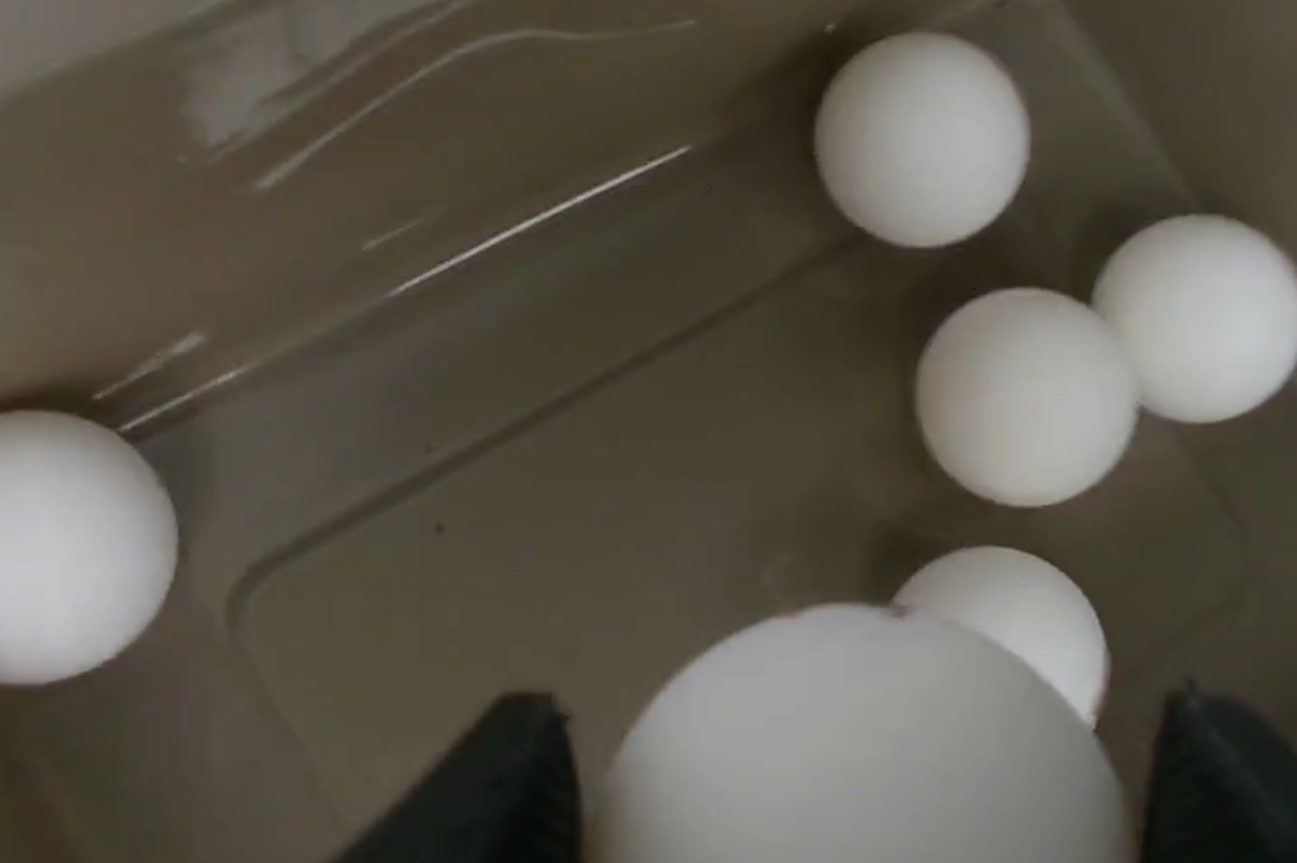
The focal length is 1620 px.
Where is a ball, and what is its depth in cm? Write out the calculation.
Pixel: (26, 534)
Edges: (26, 412), (26, 684)
Size in pixels = 684 - 412 = 272 px
Physical size: about 4.1 cm
Distance = focal length * physical size / size in pixels = 1620 * 4.1 / 272 = 24.4 cm
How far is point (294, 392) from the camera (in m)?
0.279
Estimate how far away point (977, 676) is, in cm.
12.0
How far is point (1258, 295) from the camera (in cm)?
30.1
